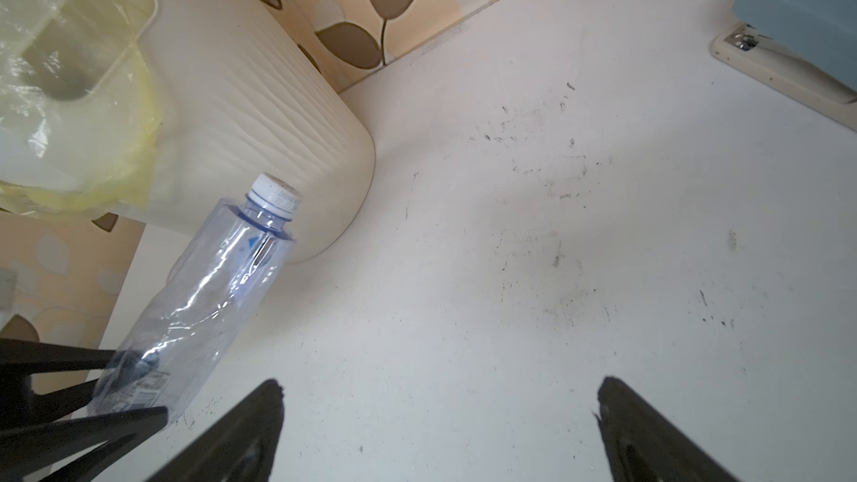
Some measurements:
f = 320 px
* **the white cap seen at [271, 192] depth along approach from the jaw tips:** 0.136 meters
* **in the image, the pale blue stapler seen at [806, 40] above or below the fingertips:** above
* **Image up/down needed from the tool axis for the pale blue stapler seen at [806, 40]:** up
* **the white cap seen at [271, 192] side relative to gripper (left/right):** left
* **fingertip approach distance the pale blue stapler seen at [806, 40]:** 0.178 meters
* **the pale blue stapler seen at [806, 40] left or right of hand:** right
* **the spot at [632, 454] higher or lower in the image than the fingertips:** lower
